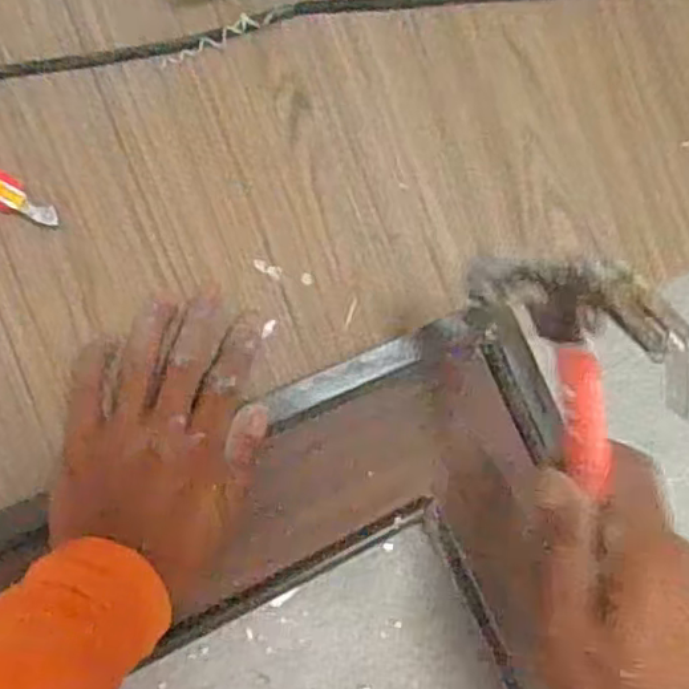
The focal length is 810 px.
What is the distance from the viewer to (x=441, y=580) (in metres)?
0.471

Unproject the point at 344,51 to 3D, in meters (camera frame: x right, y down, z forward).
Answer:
(0.000, -0.172, 0.484)

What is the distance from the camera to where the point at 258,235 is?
46.9 cm

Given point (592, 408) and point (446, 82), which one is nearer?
point (592, 408)

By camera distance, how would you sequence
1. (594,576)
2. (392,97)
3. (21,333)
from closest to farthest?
(594,576)
(21,333)
(392,97)

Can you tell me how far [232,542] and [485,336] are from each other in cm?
18.6

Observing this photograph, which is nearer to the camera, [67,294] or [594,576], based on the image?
[594,576]

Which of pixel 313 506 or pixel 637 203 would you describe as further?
pixel 637 203

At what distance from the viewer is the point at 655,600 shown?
12.97 inches

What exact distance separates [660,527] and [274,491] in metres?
0.202

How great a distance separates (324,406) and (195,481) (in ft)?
0.274

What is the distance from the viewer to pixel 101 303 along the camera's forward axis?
0.453 meters

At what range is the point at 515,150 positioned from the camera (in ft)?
1.661

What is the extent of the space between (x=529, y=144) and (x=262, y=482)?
264 mm

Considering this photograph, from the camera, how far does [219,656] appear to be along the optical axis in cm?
45.1

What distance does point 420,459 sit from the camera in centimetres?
47.8

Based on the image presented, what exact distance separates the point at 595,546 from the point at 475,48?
308mm

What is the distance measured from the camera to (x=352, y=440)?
0.463 metres

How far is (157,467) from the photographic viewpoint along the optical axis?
0.414m

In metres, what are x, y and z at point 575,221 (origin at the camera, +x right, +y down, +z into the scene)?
(0.144, -0.077, 0.513)

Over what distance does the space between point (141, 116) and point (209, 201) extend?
0.060m

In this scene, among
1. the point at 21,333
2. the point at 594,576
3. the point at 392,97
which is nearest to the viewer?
the point at 594,576

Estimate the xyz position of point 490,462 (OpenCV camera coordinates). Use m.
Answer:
(0.088, 0.072, 0.484)
